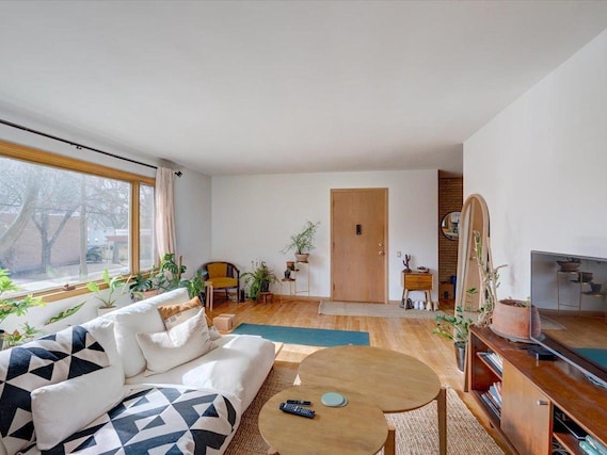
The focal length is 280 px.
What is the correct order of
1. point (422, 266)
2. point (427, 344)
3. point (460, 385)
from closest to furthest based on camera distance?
point (460, 385) < point (427, 344) < point (422, 266)

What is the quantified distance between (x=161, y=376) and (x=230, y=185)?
417cm

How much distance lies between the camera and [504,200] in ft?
8.19

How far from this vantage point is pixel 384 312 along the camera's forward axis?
4481mm

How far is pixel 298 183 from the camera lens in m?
5.29

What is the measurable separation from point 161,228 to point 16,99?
215 centimetres

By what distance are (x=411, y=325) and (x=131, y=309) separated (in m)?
3.45

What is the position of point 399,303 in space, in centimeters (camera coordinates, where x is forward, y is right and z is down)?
(494, 165, 131)

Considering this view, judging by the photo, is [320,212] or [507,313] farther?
[320,212]

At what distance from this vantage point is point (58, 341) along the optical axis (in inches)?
57.7

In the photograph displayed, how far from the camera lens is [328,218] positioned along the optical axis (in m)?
5.19

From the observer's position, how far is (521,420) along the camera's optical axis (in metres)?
1.54

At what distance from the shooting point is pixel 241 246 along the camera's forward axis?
5.50 m

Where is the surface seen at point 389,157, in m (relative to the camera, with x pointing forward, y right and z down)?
(4.06, 1.22, -1.00)

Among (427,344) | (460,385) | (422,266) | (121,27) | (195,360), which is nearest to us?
(121,27)

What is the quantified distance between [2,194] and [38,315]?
1.11 m

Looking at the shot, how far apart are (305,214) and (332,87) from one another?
133 inches

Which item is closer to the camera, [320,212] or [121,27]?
[121,27]

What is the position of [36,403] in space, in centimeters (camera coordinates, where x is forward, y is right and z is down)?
(120, -119, 78)

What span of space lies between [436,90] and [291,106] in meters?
1.07

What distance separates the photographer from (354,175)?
5.13m

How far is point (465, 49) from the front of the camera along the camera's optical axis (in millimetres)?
1596

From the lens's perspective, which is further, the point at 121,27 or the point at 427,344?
the point at 427,344
